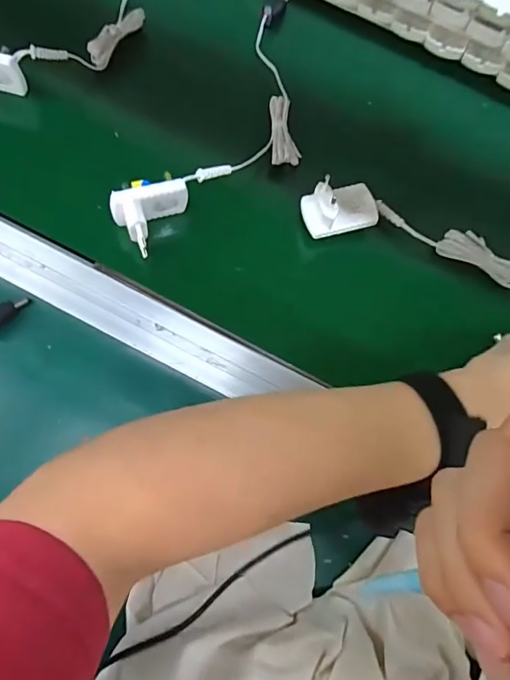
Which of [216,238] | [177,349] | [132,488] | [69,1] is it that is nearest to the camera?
[132,488]

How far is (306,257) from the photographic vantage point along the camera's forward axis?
423 mm

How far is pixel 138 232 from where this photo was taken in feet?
1.143

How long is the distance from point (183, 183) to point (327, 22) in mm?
275

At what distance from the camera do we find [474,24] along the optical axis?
438 millimetres

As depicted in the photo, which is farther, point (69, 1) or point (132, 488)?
point (69, 1)

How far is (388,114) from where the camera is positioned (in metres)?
0.497

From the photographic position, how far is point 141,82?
439 millimetres

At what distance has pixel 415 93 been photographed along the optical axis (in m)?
0.485

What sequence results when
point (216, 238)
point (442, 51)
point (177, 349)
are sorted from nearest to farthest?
1. point (177, 349)
2. point (216, 238)
3. point (442, 51)

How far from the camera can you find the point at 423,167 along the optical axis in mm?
500

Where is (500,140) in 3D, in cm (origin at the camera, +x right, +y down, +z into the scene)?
(24.9, -20.3, 46.7)

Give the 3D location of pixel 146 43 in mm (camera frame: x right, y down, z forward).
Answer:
(-109, -298, 445)

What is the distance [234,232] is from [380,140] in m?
0.221

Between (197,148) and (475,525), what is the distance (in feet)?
1.394

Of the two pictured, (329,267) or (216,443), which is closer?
(216,443)

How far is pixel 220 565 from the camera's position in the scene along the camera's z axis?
1.030 ft

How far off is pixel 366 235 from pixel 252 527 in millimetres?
286

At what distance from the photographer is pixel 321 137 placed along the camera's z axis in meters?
0.508

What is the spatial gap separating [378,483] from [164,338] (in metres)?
0.191

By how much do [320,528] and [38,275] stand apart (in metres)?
0.276

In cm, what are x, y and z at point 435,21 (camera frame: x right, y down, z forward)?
(18.0, -31.9, 45.1)

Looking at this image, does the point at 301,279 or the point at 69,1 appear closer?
the point at 301,279
